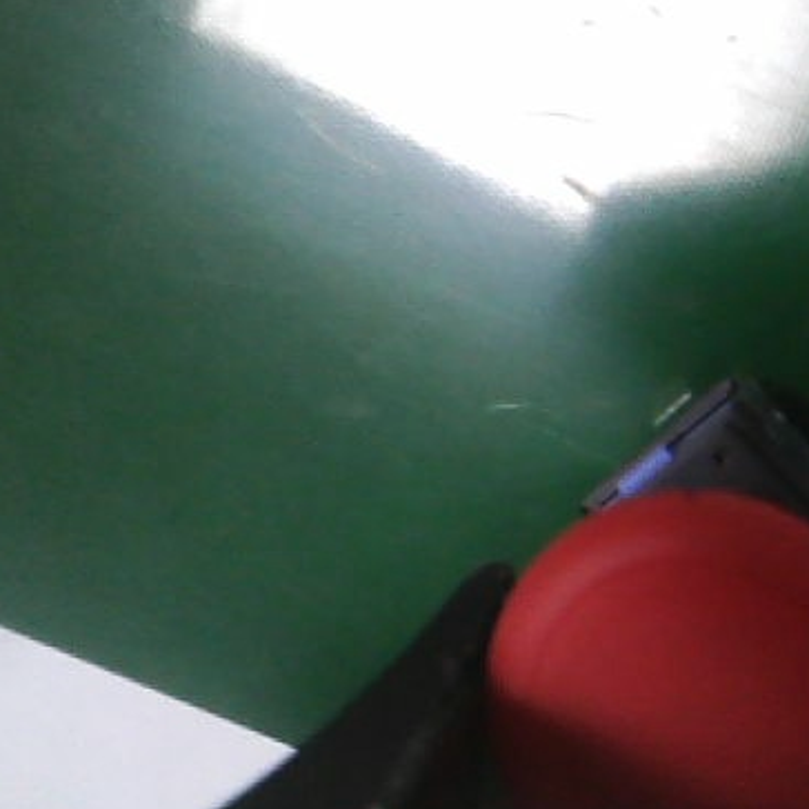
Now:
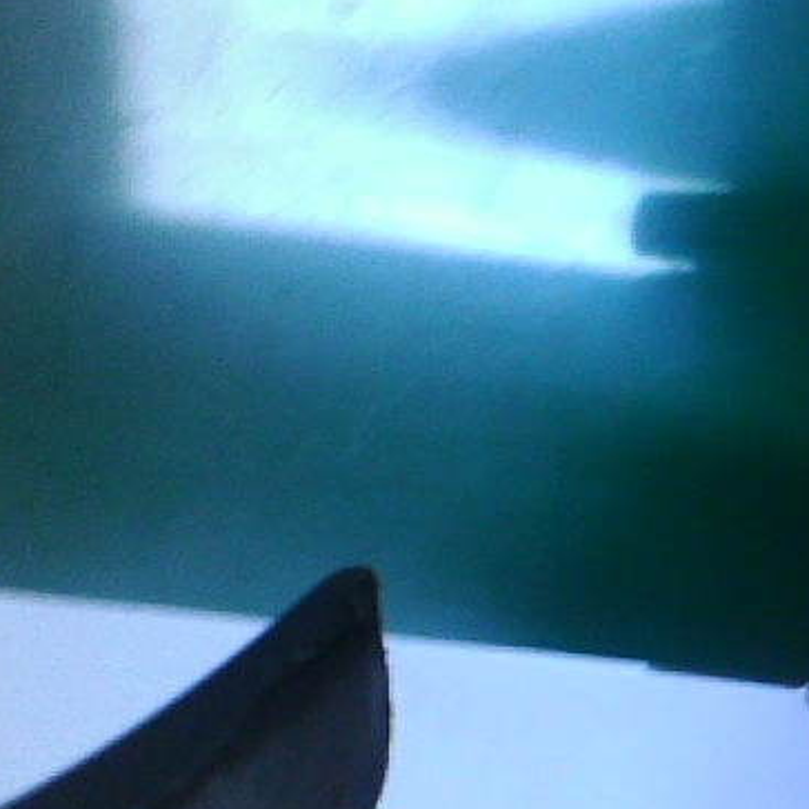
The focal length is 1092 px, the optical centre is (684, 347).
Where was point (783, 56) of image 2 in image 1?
out of view
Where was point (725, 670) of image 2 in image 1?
out of view
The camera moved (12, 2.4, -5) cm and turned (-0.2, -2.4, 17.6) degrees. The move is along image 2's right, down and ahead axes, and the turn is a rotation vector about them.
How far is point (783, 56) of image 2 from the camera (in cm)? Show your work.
In image 1: out of view, so can't triangulate
Depth by eye ≈ 21.4 cm
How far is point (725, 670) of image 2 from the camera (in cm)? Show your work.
In image 1: out of view, so can't triangulate
Depth by eye ≈ 22.7 cm
